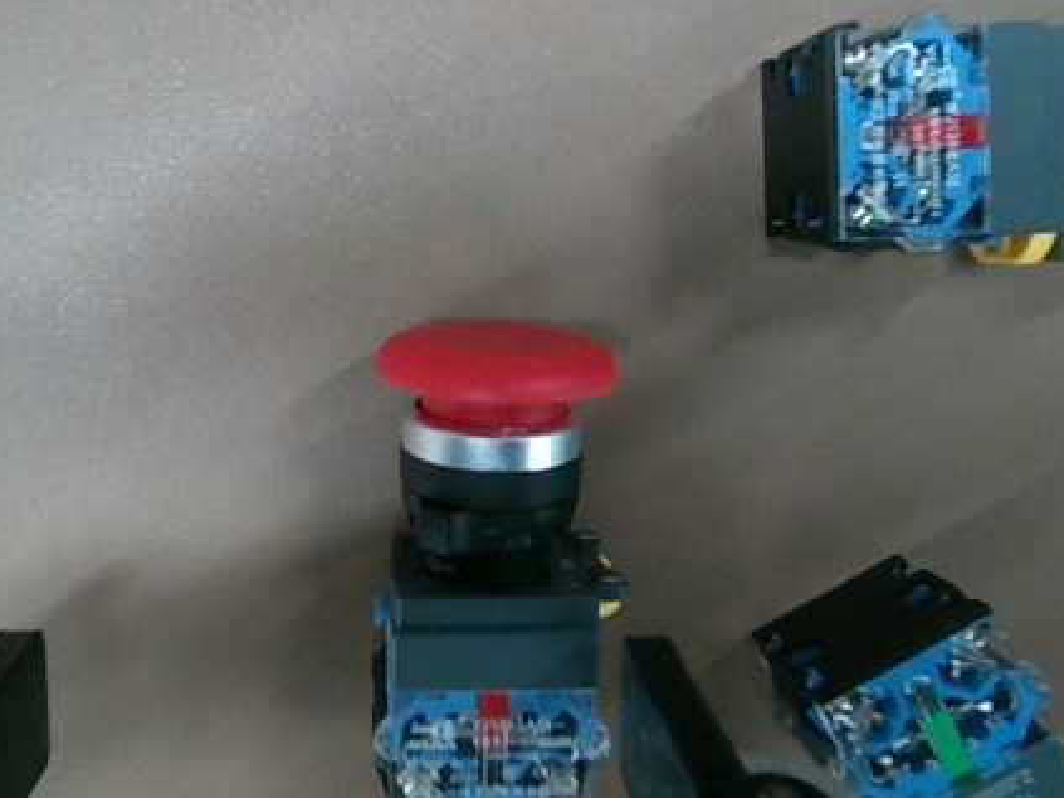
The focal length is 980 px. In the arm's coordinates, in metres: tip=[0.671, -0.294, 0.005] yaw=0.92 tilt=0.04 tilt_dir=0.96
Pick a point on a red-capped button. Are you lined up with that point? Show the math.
Red-capped button: pixel (481, 376)
Spot straight below the gripper: (338, 619)
Gap right in the picture ≈ 0.023 m
Gap up in the picture ≈ 0.050 m
Picture right, in the arm's axes = (cos(yaw), sin(yaw)) = (cos(0.92), sin(0.92)) = (0.606, 0.796)
Picture up, in the arm's axes = (-sin(yaw), cos(yaw)) = (-0.796, 0.606)
Move = gap right * picture right + gap up * picture up = 0.023 * (0.606, 0.796) + 0.050 * (-0.796, 0.606) = (-0.026, 0.049) m
New position = tip + move = (0.671, -0.294) + (-0.026, 0.049) = (0.645, -0.245) m
Distance to move = sqrt((-0.026)^2 + 0.049^2) = 0.055 m
Lined up (within 0.02 m)? 0.055 >= 0.02, so no
